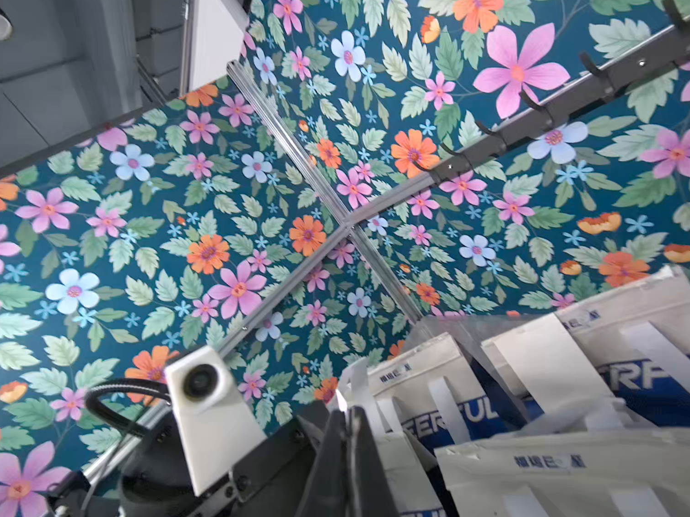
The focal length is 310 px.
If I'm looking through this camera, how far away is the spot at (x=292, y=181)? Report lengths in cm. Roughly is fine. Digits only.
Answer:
92
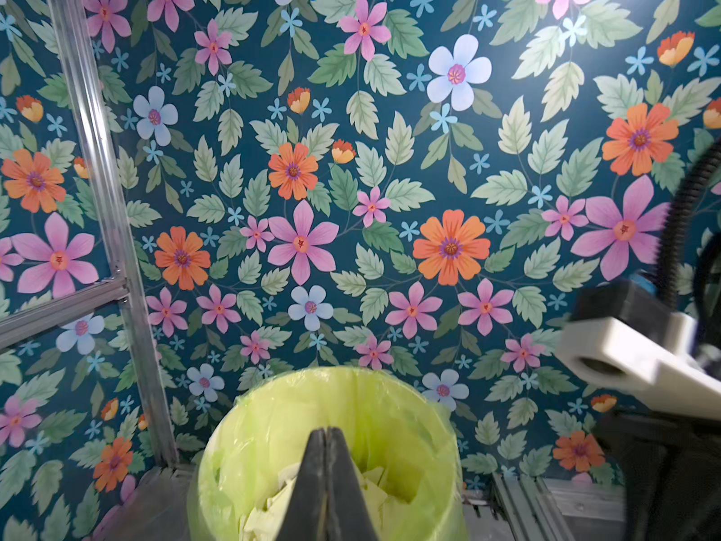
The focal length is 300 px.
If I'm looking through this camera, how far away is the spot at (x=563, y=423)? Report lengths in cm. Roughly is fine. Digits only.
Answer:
59
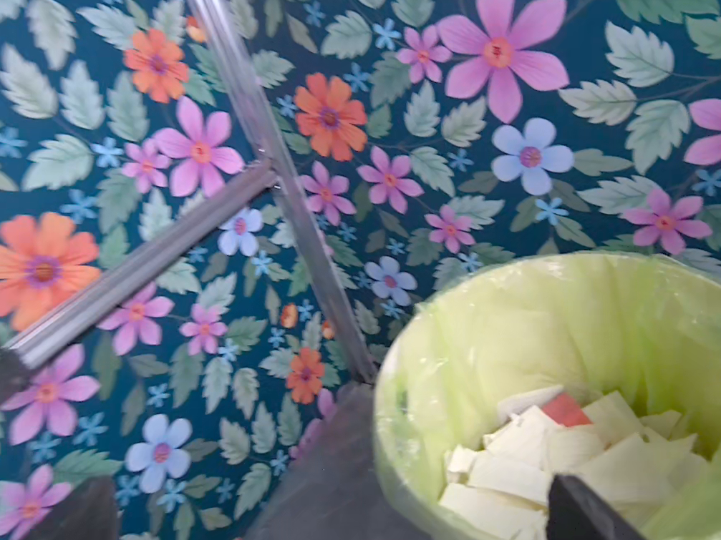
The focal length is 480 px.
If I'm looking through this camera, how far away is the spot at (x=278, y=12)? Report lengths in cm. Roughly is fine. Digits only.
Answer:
61
